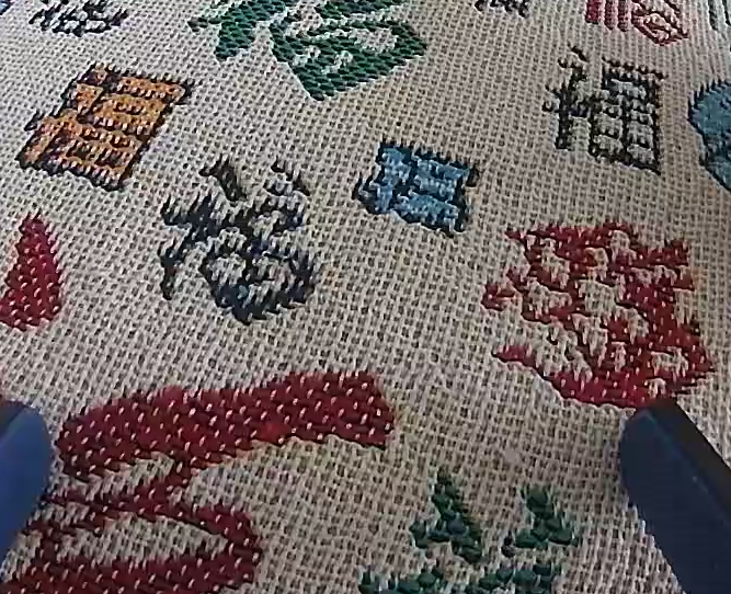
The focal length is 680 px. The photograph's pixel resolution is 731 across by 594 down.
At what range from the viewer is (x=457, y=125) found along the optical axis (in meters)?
0.144

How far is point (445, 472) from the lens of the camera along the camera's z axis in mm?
110

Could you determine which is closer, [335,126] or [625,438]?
[625,438]

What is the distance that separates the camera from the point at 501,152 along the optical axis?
0.141m

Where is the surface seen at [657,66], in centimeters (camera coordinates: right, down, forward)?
(7.8, -5.9, 16.0)

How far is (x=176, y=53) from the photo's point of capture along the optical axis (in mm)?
155

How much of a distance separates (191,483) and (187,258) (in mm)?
44

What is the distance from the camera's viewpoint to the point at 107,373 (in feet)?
0.377

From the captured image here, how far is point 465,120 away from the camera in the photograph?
0.145 metres

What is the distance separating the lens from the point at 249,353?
119mm

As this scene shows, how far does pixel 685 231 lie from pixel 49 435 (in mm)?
133

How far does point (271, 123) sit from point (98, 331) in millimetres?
59

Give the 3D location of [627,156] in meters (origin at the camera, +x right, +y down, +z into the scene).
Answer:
(0.060, -0.031, 0.143)

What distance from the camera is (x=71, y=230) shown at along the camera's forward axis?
0.129 metres

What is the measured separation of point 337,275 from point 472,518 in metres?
0.051

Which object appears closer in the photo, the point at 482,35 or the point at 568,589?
the point at 568,589

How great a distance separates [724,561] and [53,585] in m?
0.101

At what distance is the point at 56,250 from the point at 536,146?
10.4 centimetres

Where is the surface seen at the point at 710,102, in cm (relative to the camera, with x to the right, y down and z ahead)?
(9.1, -4.8, 15.4)

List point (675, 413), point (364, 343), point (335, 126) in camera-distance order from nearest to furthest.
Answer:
point (675, 413), point (364, 343), point (335, 126)

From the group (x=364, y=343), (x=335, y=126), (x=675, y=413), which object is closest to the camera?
(x=675, y=413)

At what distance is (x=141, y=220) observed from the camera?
0.131 meters

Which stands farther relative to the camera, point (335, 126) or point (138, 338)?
point (335, 126)
